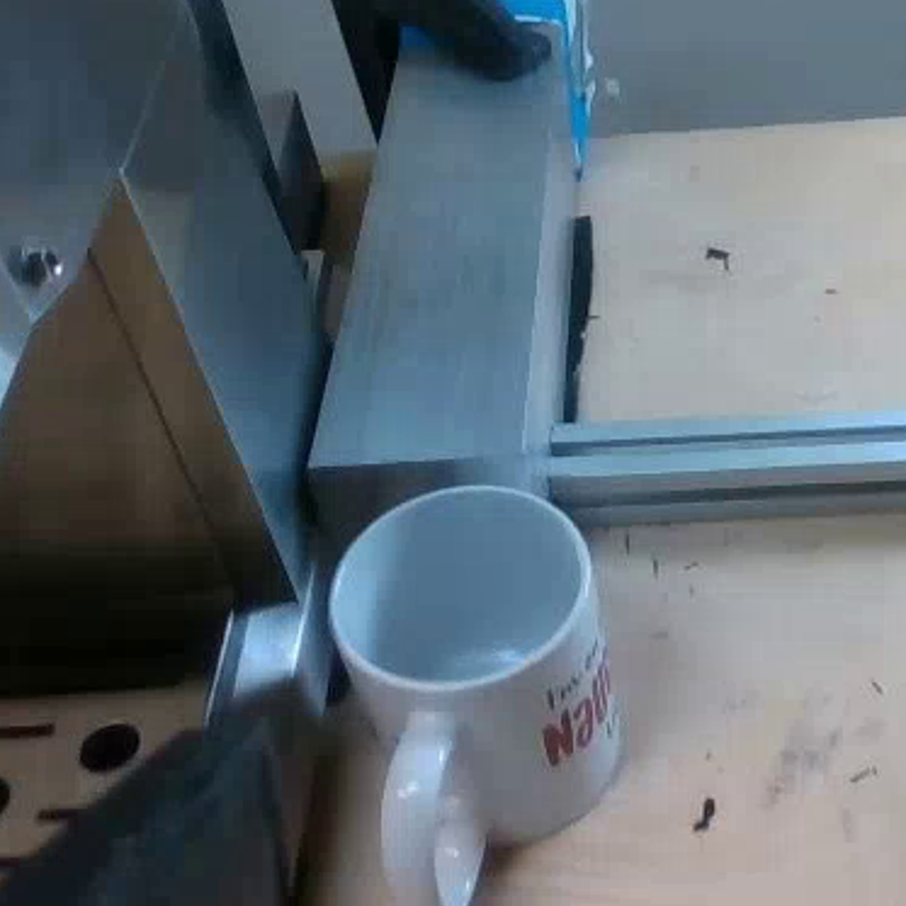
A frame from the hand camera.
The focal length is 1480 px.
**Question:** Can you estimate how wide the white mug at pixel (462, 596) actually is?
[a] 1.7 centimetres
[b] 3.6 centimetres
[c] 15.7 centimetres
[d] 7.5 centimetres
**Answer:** d

